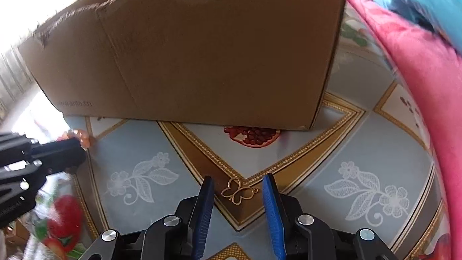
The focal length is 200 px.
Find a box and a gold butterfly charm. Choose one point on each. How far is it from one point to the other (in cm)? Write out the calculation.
Box: pixel (224, 40), depth: about 10.0 cm
Gold butterfly charm: pixel (235, 196), depth: about 12.5 cm
Gap in the image plane: about 8.9 cm
Depth gap = 12.5 - 10.0 = 2.5 cm
Straight-line distance = sqrt(gap in the image plane^2 + depth gap^2) = sqrt(8.9^2 + 2.5^2) = 9.2 cm
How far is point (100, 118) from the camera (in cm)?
17.7
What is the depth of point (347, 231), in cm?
9.6
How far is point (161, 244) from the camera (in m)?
0.062
